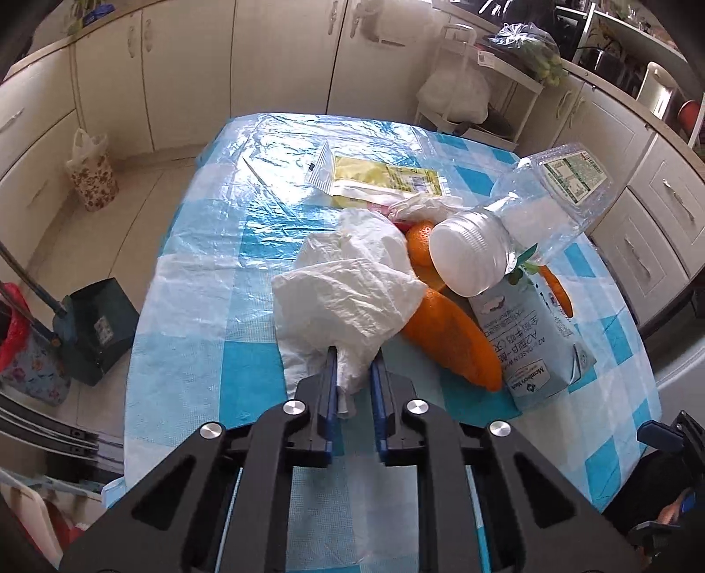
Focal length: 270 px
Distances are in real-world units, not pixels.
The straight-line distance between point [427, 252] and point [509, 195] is 6.0cm.
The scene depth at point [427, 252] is 15.7cm.
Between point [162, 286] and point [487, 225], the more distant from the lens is point [162, 286].
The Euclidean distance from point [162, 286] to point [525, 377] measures 20.8cm.
